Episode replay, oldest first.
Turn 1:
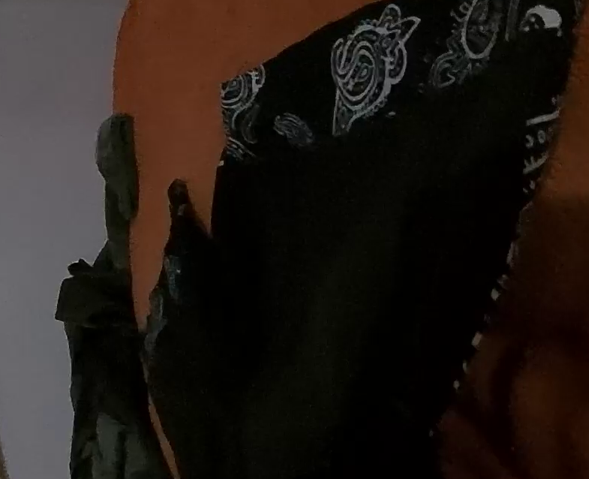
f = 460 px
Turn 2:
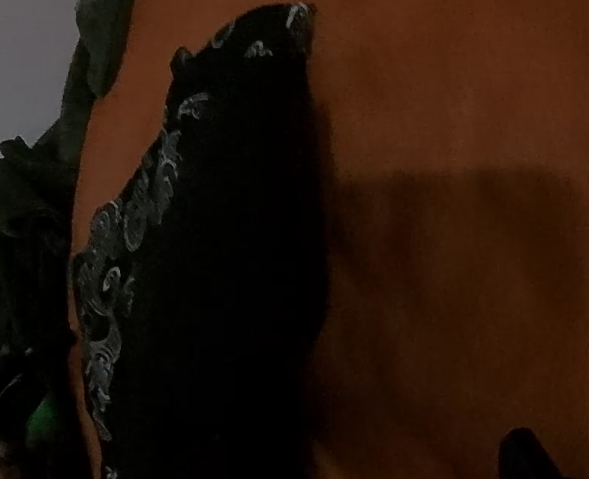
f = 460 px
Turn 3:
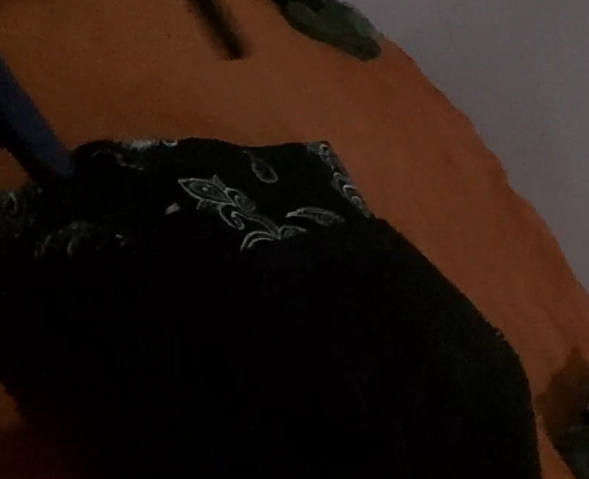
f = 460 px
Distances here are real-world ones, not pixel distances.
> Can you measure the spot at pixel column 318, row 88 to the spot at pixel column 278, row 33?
About 0.11 meters.
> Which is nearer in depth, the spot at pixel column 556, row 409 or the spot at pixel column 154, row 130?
the spot at pixel column 154, row 130
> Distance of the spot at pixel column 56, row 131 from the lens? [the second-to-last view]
0.64 meters or so.
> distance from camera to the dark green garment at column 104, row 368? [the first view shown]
It's about 0.79 meters away.
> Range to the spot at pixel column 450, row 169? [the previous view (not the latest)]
Close to 0.16 meters.
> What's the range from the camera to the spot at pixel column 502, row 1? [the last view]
Close to 0.95 meters.
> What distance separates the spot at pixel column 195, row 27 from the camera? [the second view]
About 0.35 meters from the camera.
